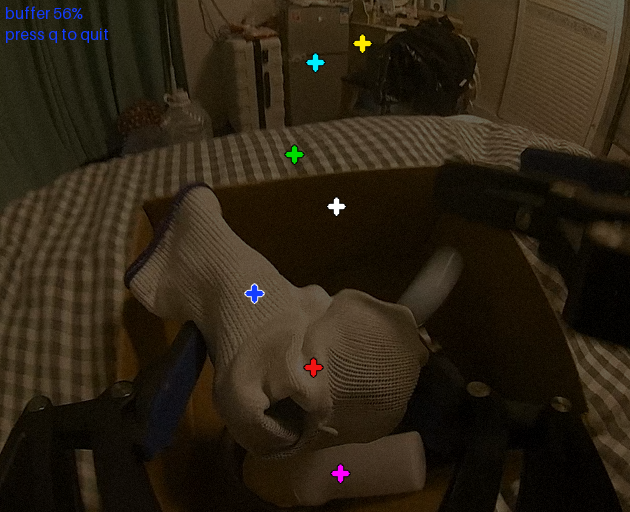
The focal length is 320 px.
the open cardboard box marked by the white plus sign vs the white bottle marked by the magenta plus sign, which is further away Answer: The open cardboard box
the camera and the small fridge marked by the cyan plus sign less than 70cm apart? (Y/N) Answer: N
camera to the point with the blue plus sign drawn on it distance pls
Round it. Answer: 10cm
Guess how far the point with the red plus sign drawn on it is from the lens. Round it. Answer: 9cm
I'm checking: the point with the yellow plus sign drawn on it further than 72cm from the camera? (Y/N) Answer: Y
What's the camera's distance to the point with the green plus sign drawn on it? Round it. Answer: 35cm
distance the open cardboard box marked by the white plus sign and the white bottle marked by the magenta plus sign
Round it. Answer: 15cm
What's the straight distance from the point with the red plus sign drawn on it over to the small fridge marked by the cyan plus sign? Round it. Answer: 182cm
